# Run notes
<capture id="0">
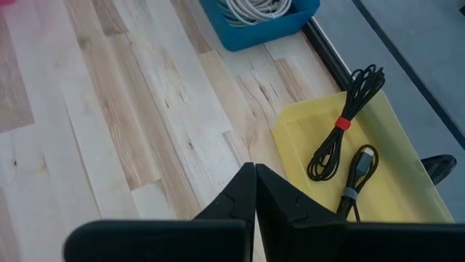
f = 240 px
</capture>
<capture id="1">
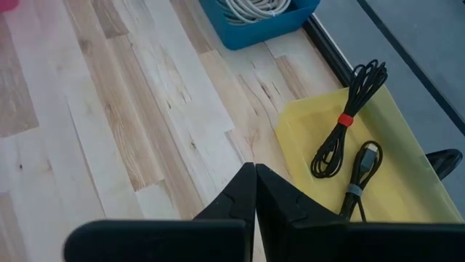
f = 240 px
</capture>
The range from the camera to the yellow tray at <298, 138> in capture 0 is 39.9 centimeters.
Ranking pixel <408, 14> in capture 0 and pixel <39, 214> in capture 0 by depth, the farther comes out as pixel <408, 14> in capture 0.
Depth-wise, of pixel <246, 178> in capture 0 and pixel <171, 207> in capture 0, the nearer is pixel <246, 178> in capture 0.
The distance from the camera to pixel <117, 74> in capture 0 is 38.3 centimeters.
